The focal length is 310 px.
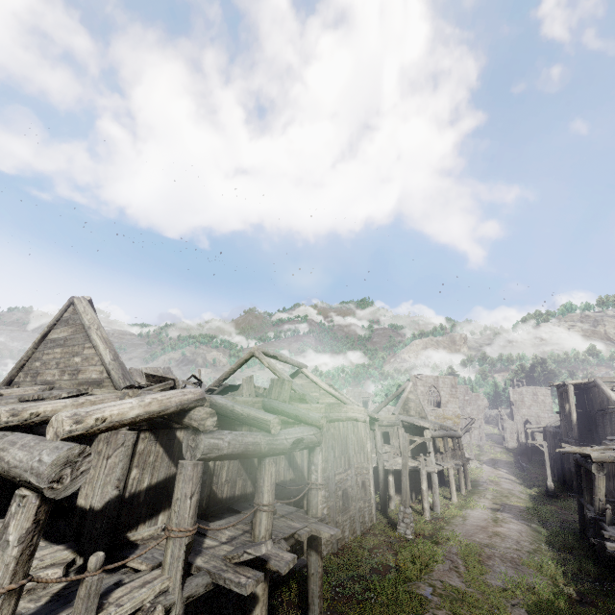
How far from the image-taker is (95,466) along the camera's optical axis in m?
6.80

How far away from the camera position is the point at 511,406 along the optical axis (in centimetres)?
5794

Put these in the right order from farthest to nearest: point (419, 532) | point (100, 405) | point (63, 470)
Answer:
point (419, 532), point (100, 405), point (63, 470)

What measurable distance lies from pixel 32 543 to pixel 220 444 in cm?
290

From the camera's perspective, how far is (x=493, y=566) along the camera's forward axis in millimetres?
12664

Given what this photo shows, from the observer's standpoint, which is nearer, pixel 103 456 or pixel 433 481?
pixel 103 456

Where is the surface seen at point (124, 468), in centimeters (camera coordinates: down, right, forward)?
(342, -389, 654)

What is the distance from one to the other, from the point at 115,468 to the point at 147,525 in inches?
62.8

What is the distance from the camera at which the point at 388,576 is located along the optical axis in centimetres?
1120

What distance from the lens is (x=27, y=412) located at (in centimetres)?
570

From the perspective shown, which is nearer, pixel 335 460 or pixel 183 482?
pixel 183 482

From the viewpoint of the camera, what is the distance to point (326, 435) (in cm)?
1409

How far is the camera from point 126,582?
5.04 meters

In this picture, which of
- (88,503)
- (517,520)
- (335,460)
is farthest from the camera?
(517,520)

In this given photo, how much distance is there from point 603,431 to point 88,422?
39.6 m

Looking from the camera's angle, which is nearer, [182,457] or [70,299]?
[182,457]

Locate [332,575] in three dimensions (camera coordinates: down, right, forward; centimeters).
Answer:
(944, 90, 1084)

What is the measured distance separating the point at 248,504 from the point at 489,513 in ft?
65.5

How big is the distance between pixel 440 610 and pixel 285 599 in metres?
4.68

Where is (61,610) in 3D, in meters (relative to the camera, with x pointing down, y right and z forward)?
(4.32, -3.51, 4.38)

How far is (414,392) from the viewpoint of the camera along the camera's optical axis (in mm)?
28500

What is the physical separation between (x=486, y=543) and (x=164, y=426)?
16.9 metres

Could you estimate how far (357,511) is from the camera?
1504cm
